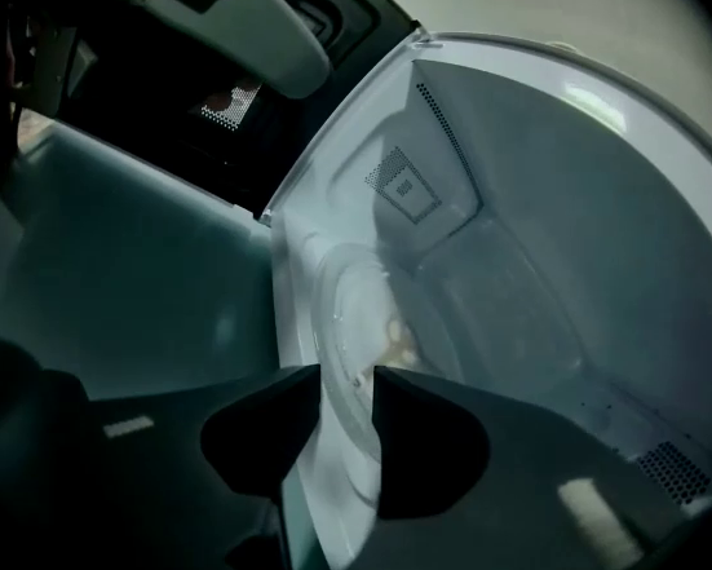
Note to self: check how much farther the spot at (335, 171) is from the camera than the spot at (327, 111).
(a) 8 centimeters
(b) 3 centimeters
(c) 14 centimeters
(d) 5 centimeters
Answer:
(d) 5 centimeters
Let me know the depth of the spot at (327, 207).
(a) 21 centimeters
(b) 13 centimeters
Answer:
(a) 21 centimeters
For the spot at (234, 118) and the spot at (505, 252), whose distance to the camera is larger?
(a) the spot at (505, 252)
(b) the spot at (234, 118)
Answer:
(a) the spot at (505, 252)
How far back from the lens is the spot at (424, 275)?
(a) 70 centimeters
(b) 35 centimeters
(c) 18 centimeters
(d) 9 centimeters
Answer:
(b) 35 centimeters
